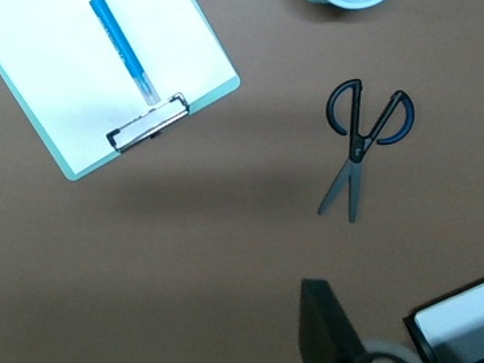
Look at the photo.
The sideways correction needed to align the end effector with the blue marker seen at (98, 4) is 78 mm to the left.
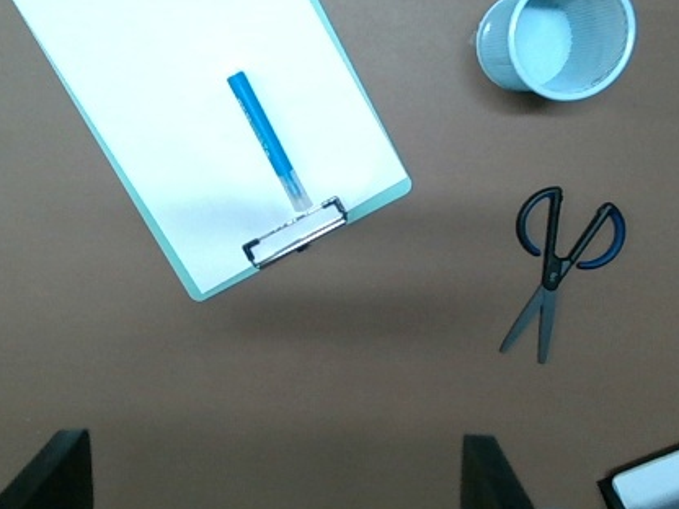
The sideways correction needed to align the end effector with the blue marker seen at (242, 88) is 53 mm to the left.
